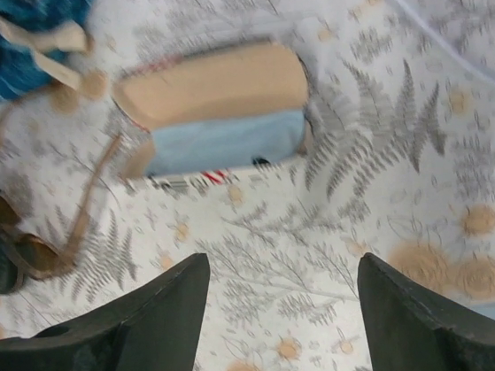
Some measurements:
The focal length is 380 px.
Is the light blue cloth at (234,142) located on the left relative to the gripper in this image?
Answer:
Yes
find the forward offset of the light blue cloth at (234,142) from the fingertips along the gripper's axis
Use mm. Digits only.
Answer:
144
